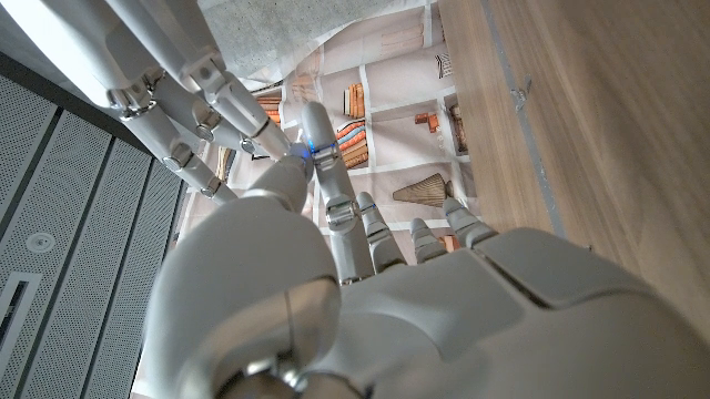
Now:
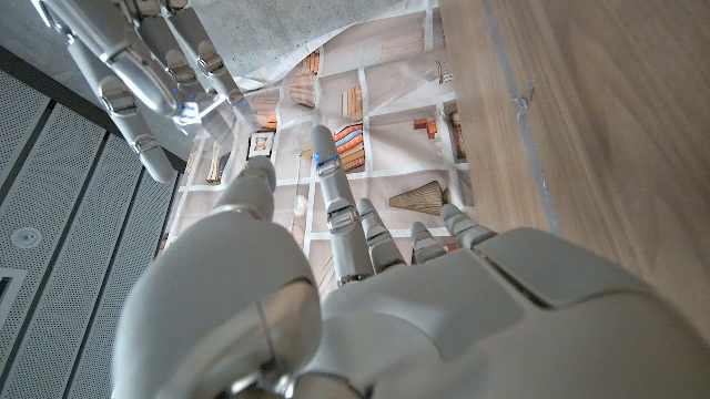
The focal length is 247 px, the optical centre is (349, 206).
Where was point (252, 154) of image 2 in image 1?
[257, 154]
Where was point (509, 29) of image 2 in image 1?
[507, 25]
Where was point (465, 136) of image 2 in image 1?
[466, 129]
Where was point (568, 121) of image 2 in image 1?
[563, 111]
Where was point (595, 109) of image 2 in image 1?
[586, 99]
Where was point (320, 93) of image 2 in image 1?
[322, 92]
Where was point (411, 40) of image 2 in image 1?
[410, 36]
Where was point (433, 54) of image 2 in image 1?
[432, 50]
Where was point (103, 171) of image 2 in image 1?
[111, 175]
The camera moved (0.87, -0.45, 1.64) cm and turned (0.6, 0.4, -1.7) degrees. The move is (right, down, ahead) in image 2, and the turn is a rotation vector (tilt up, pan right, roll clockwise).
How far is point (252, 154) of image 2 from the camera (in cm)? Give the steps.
Same point in image 1: (257, 154)
Lens distortion: small
Corrected for the turn = (257, 154) rotated by (-0.6, -0.4, 1.7) degrees = (257, 154)
Shift in x = 257 − 252 = 5 px, too small to triangulate
Depth by eye ≈ 79.0 cm
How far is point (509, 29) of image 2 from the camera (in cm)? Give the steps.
Same point in image 1: (507, 25)
Lens distortion: small, but non-square pixels can throw off triangulation
Depth by eye ≈ 28.3 cm
